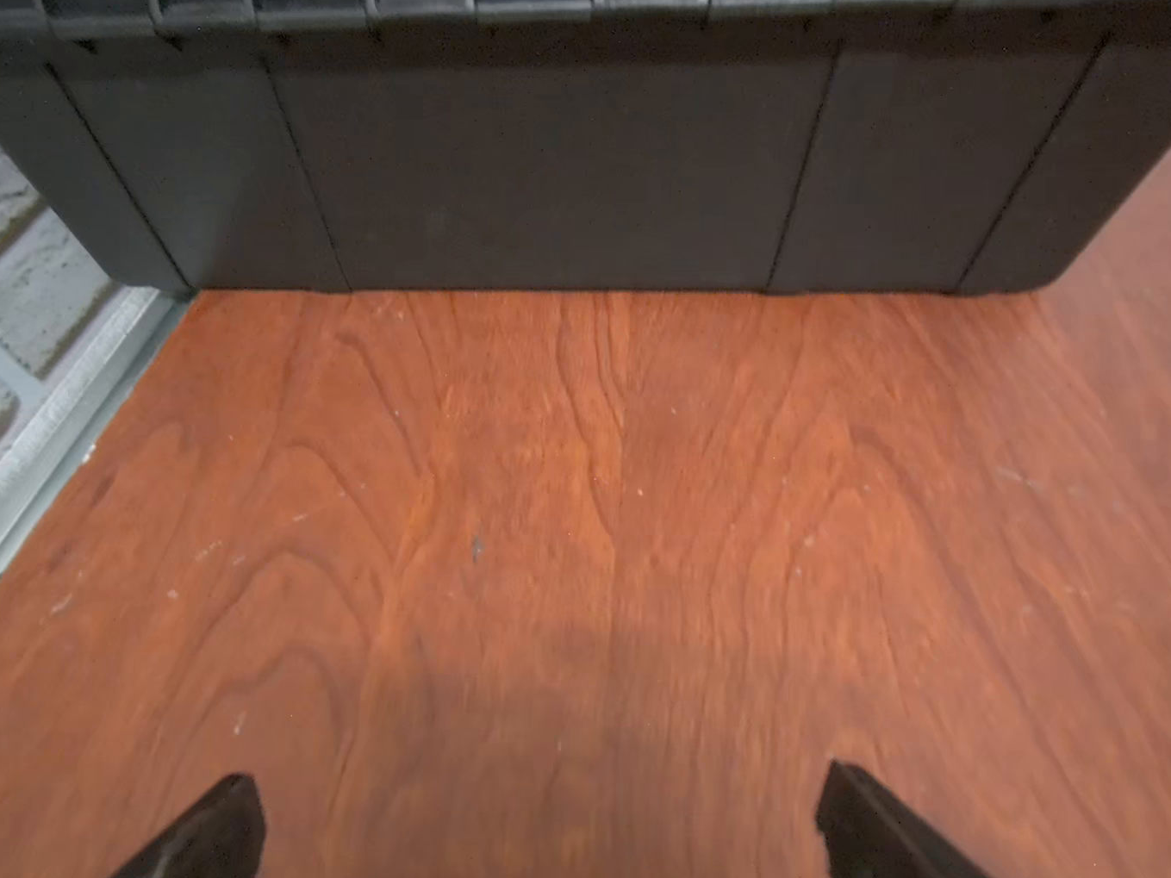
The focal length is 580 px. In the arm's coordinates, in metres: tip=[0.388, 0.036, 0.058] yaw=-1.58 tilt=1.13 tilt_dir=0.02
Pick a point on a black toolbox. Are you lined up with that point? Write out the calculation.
Black toolbox: pixel (538, 153)
Going straight down, the gripper lands at: (561, 838)
Error right in the image: about -0.003 m
Error up in the image: about 0.180 m
Image right, in the arm's axes = (cos(yaw), sin(yaw)) = (cos(-1.58), sin(-1.58)) = (-0.009, -1.000)
Image up, in the arm's axes = (-sin(yaw), cos(yaw)) = (1.000, -0.009)
Move = error right * image right + error up * image up = -0.003 * (-0.009, -1.000) + 0.180 * (1.000, -0.009) = (0.180, 0.001) m
Target = tip + move = (0.388, 0.036) + (0.180, 0.001) = (0.568, 0.037) m
Length of the move = sqrt(0.180^2 + 0.001^2) = 0.180 m
Lined up (within 0.02 m)? 0.180 >= 0.02, so no
